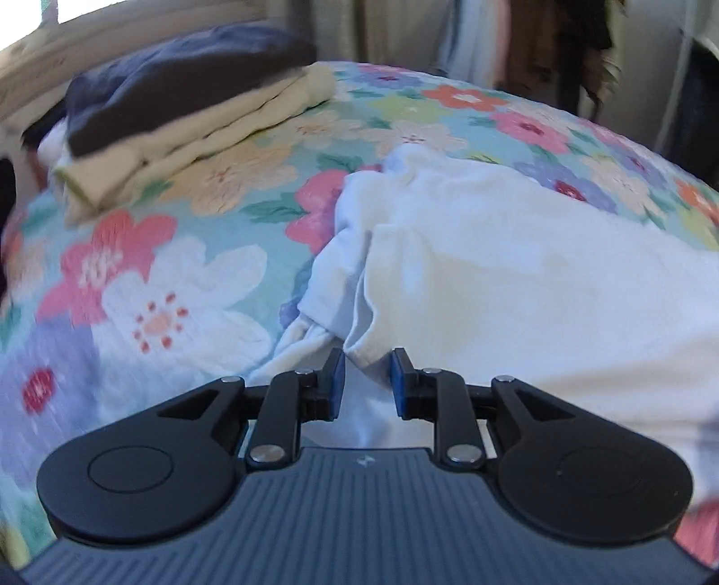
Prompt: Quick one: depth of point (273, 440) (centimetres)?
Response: 6.6 cm

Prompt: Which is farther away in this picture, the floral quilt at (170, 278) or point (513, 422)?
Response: The floral quilt at (170, 278)

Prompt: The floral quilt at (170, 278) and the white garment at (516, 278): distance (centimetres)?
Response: 27.6 cm

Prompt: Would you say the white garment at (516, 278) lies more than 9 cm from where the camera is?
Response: Yes

